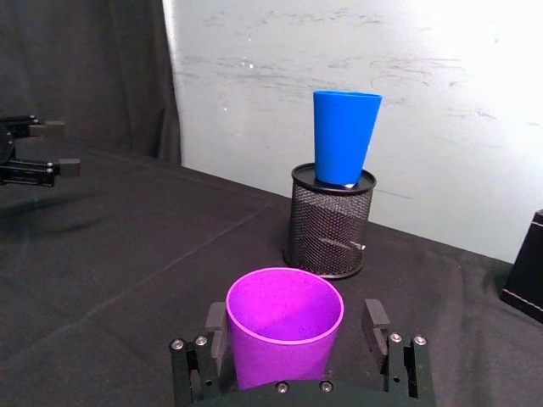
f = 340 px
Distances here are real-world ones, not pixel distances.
pixel <394, 214>–pixel <99, 17> distance	832 millimetres.
pixel <99, 17> or pixel <367, 22> farther away	Pixel <99, 17>.
front-most of pixel <394, 214>, pixel <451, 158>	Pixel <451, 158>.
